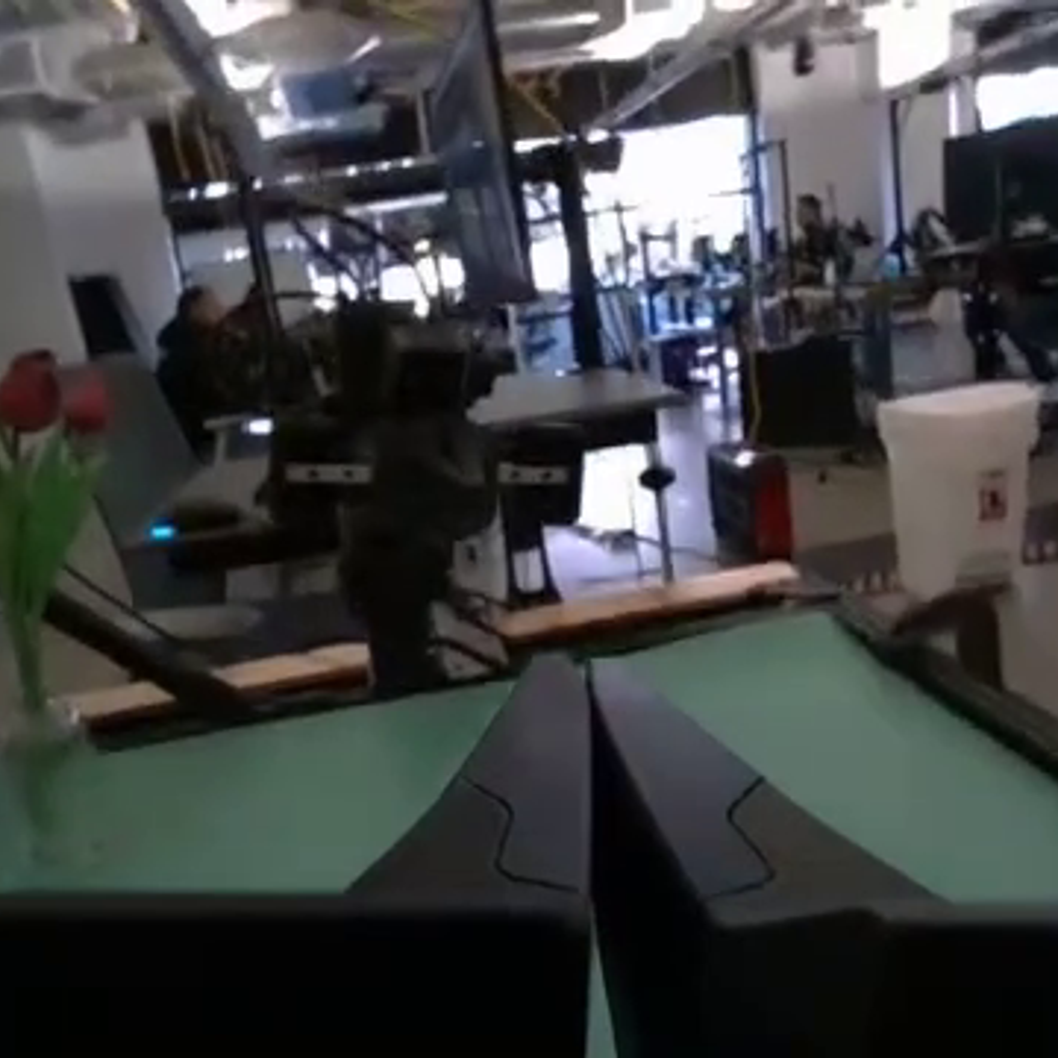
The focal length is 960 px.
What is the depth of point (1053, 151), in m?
4.116
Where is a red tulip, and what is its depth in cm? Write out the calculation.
Pixel: (24, 401)
Edges: (26, 354), (26, 430)
Apparent size = 430 - 354 = 76 px
Real size: about 4.2 cm
Depth = focal length * real size / apparent size = 960 * 4.2 / 76 = 53.1 cm
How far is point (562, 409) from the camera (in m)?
1.294
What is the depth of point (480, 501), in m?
0.547
